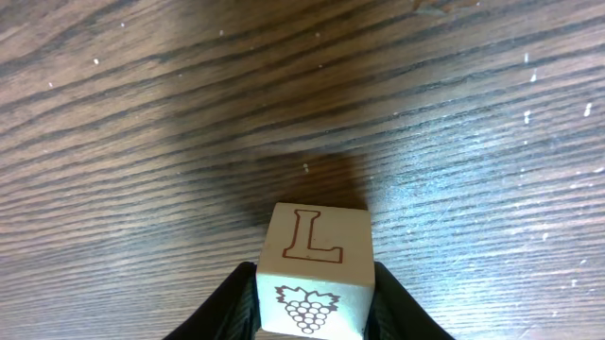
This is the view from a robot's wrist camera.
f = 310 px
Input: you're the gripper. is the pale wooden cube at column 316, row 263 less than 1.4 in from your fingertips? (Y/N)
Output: Y
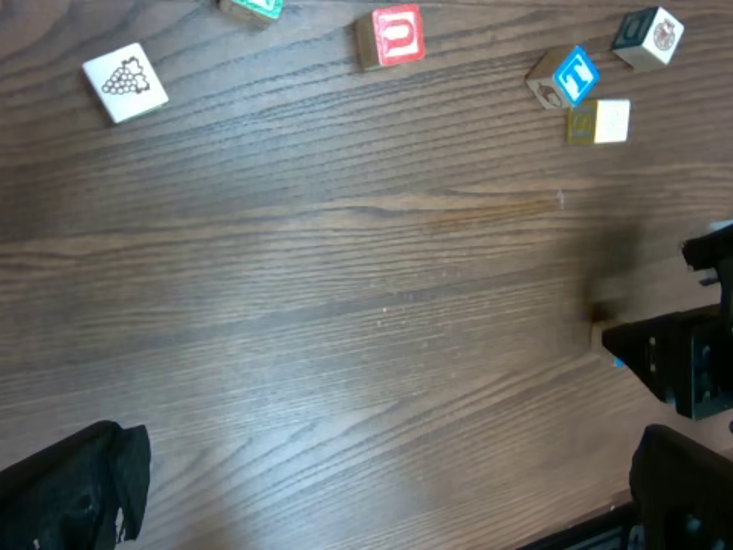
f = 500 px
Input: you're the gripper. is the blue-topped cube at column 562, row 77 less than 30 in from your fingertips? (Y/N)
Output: Y
